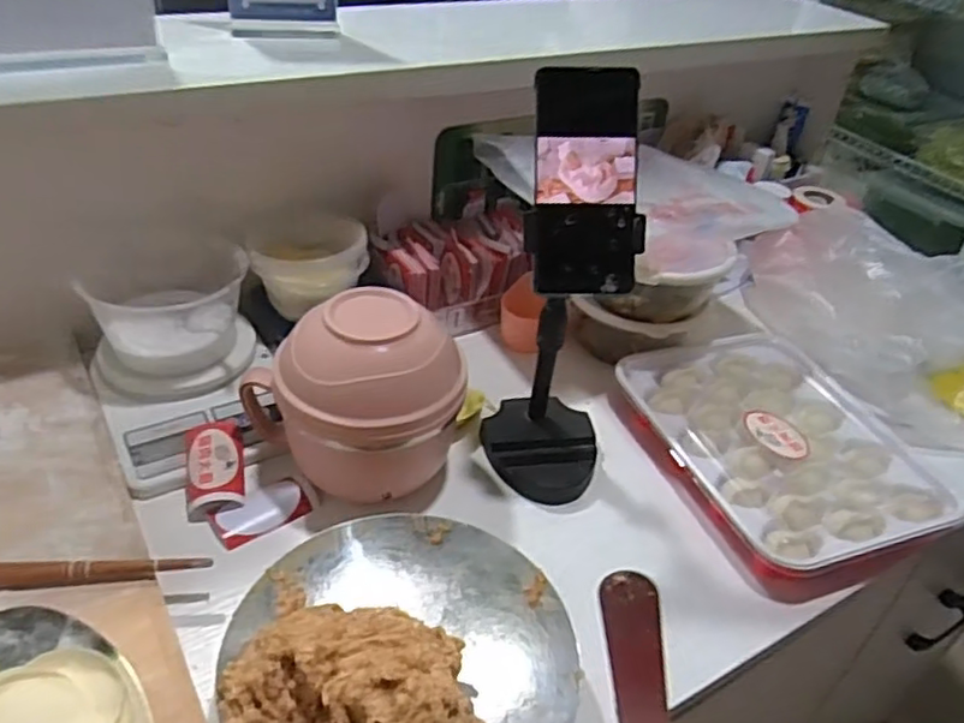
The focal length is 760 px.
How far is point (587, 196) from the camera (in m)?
0.535
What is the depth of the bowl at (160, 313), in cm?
70.5
